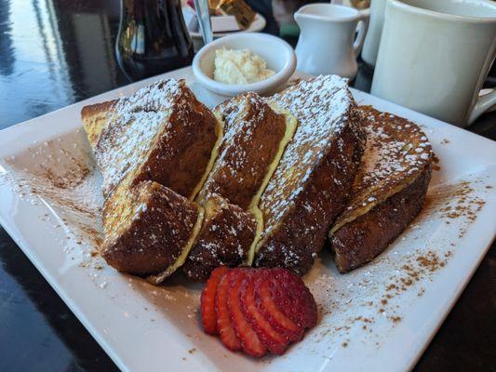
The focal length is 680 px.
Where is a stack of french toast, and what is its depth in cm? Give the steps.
Location: (251, 179)
Edge pixels: (103, 181), (430, 173)
Span in pixels = √((430 − 103)² + (181 − 173)²) = 327 px
True span ≈ 18.2 cm
Depth = focal length × true span / span in pixels = 680 × 18.2 / 327 = 37.8 cm
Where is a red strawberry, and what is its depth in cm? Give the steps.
Location: (240, 318)
Edge pixels: (236, 269), (252, 355)
Span in pixels = √((252 − 236)² + (355 − 269)²) = 87 px
True span ≈ 4.2 cm
Depth = focal length × true span / span in pixels = 680 × 4.2 / 87 = 32.8 cm
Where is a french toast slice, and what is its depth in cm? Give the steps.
Location: (310, 172)
Edge pixels: (286, 267), (336, 77)
Span in pixels = √((336 − 286)² + (267 − 77)²) = 196 px
True span ≈ 10.8 cm
Depth = focal length × true span / span in pixels = 680 × 10.8 / 196 = 37.5 cm
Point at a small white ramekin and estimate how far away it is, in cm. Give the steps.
Location: (260, 47)
Edge pixels: (193, 68), (295, 58)
Span in pixels = √((295 − 193)² + (68 − 58)²) = 102 px
True span ≈ 7.5 cm
Depth = focal length × true span / span in pixels = 680 × 7.5 / 102 = 50.0 cm
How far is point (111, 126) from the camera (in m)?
0.424
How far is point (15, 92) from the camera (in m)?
0.557
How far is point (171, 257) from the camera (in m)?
0.351
